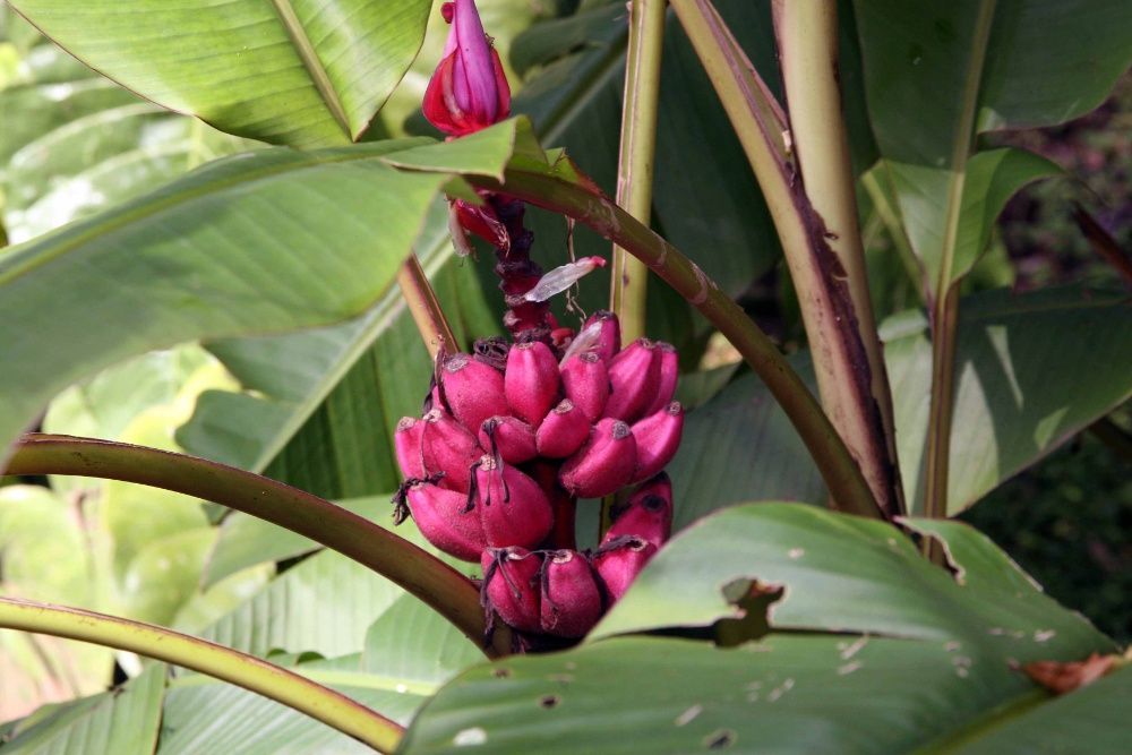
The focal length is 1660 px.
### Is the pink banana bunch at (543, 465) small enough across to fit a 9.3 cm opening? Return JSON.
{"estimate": false}

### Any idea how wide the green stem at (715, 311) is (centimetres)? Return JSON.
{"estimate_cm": 1.5}

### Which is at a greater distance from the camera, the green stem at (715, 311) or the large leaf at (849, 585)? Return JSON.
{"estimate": "green stem"}

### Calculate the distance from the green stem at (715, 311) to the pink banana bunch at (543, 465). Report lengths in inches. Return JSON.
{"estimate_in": 5.1}

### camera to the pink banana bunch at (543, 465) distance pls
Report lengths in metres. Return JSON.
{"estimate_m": 0.886}

